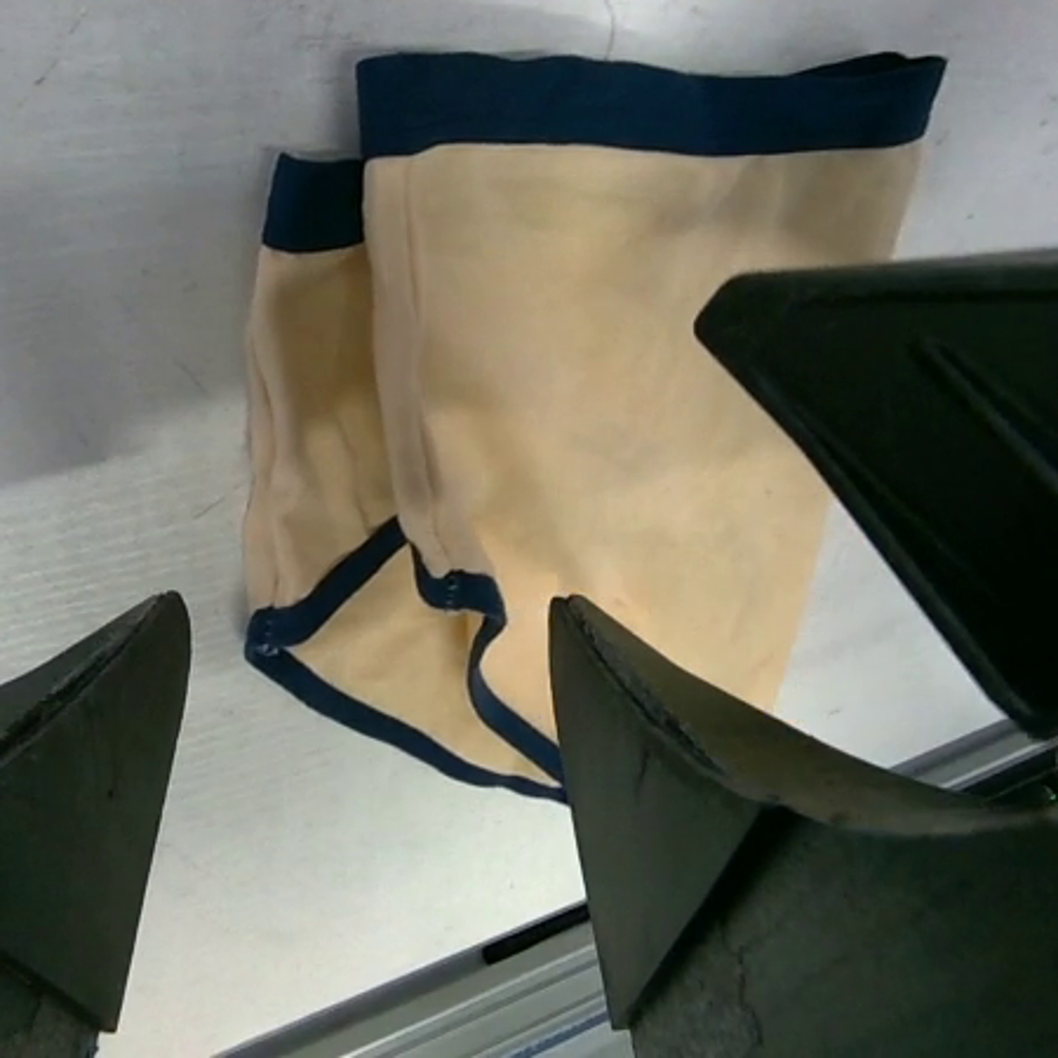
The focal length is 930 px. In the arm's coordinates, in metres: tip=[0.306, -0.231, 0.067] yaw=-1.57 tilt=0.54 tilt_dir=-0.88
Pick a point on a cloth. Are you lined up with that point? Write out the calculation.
Cloth: at (497, 429)
Spot straight below the gripper: (284, 482)
Gap right in the image ≈ 0.050 m
Gap up in the image ≈ 0.000 m
Image right, in the arm's axes = (cos(yaw), sin(yaw)) = (cos(-1.57), sin(-1.57)) = (0.001, -1.000)
Image up, in the arm's axes = (-sin(yaw), cos(yaw)) = (1.000, 0.001)
Move = gap right · image right + gap up · image up = 0.050 · (0.001, -1.000) + 0.000 · (1.000, 0.001) = (0.000, -0.050) m
Target = tip + move = (0.306, -0.231) + (0.000, -0.050) = (0.306, -0.281) m
Length of the move = √(0.000² + (-0.050)²) = 0.050 m
Lined up (within 0.02 m)? 0.050 ≥ 0.02, so no
